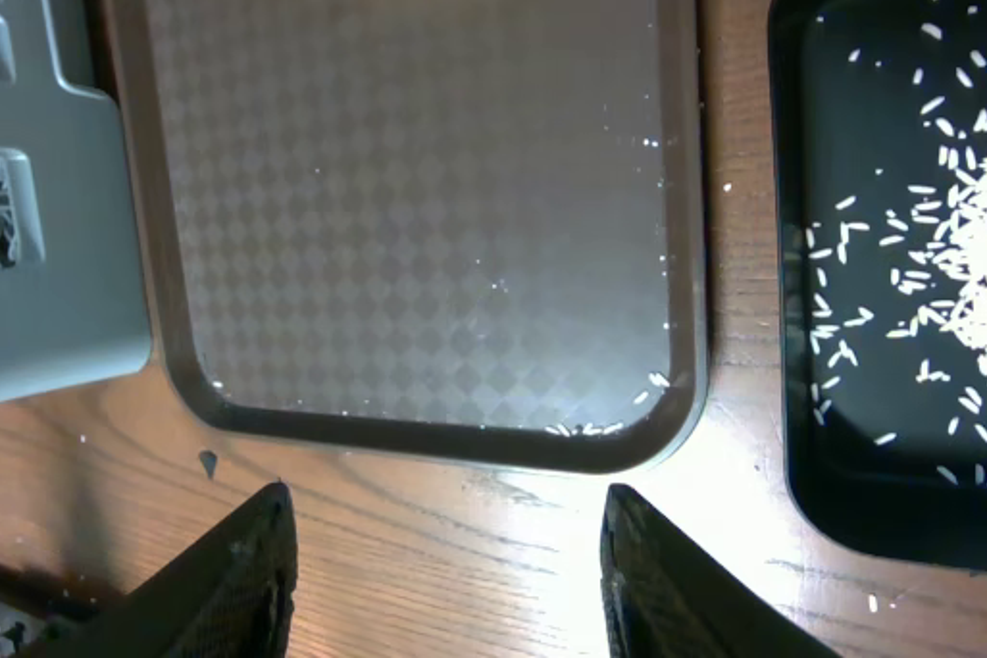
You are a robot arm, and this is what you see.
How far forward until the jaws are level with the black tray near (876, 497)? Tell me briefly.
Approximately 3.9 inches.

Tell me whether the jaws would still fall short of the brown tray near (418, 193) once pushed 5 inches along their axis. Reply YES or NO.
YES.

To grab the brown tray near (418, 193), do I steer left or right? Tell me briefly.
Easy: left.

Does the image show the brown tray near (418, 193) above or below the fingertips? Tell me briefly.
In the image, the brown tray near (418, 193) is above the fingertips.

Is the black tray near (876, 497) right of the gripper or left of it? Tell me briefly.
Right, as far as I can tell.

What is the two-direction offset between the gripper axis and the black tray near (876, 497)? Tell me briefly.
The gripper should go 6.0 inches right and 3.1 inches down.

